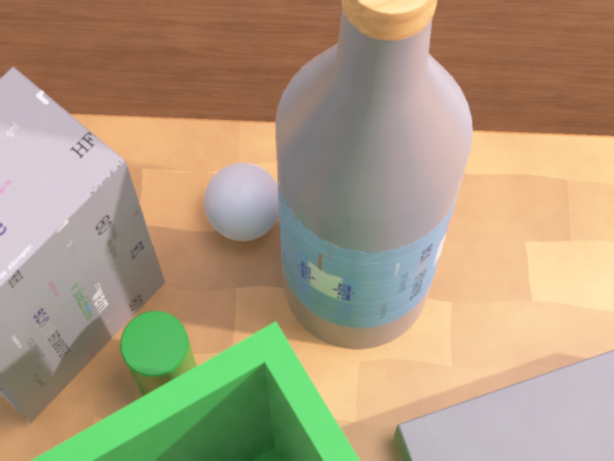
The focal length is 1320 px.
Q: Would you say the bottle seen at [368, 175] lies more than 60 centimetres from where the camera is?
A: No.
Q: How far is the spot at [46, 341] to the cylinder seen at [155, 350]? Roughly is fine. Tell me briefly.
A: Approximately 5 centimetres.
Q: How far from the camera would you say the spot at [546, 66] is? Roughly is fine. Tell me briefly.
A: Close to 107 centimetres.
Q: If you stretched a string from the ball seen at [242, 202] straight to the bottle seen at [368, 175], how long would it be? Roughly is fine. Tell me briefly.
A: Somewhere around 19 centimetres.
